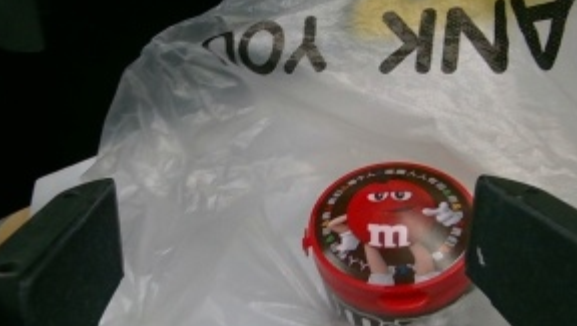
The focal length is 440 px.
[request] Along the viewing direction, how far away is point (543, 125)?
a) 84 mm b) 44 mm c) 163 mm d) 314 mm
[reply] c
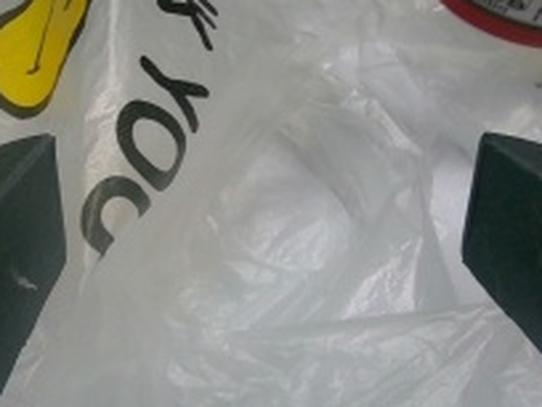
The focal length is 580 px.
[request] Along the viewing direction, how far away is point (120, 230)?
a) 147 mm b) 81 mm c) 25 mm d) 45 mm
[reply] a
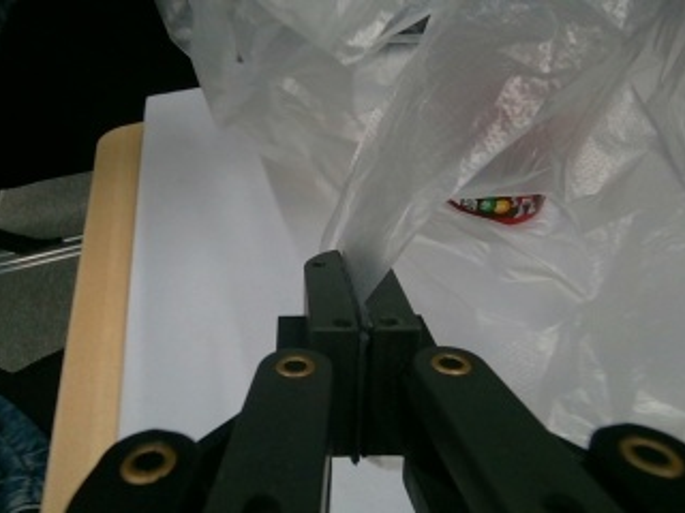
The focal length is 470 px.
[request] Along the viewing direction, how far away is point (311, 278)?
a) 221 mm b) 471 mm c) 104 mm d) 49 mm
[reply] c
